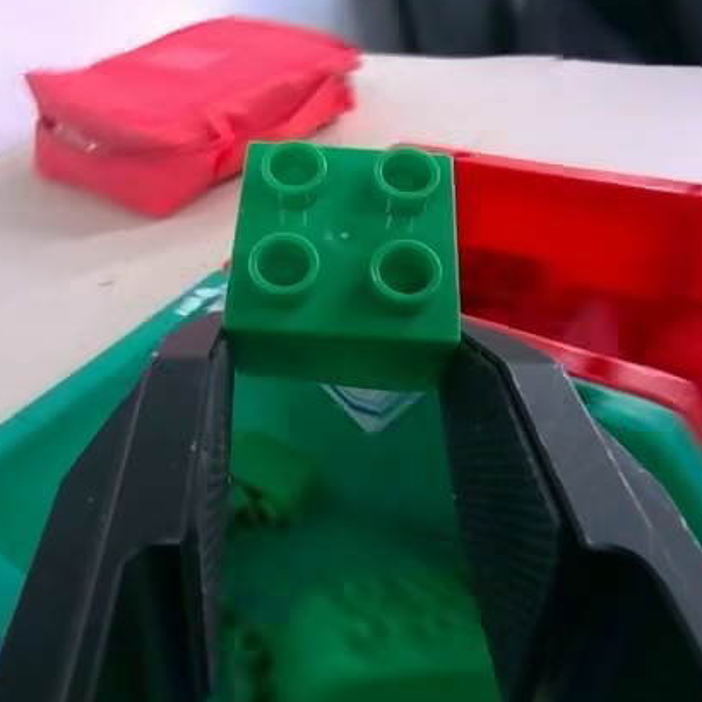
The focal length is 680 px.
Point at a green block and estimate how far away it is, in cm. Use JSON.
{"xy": [345, 295], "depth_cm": 8.7}
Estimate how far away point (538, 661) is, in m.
0.062
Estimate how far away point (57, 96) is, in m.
0.481
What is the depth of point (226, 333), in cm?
8.8
